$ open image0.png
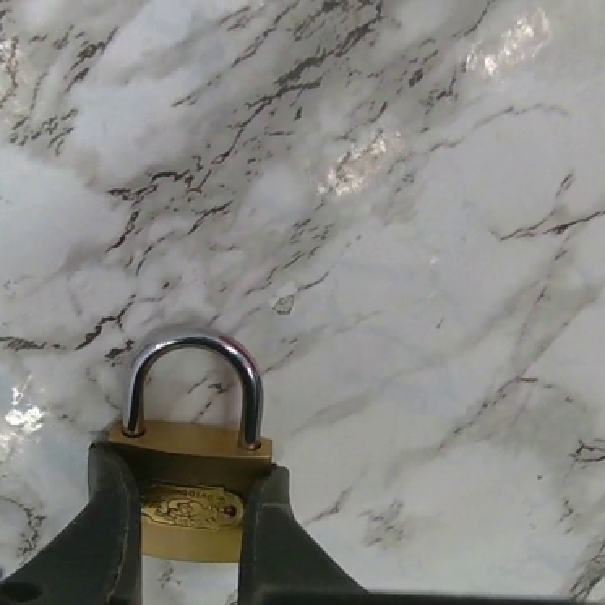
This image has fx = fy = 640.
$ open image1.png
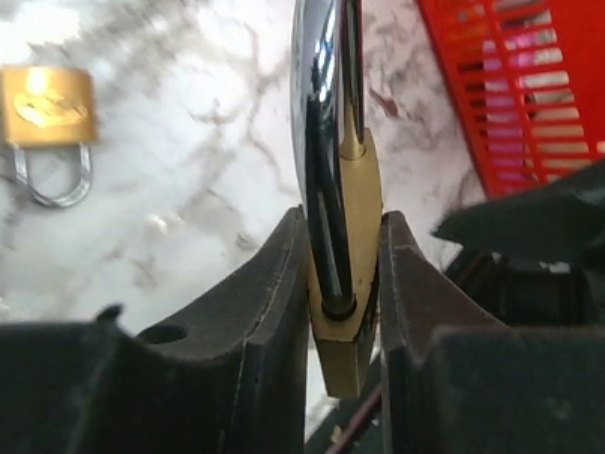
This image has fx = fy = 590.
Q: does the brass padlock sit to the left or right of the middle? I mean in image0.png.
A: left
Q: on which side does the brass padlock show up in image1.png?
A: left
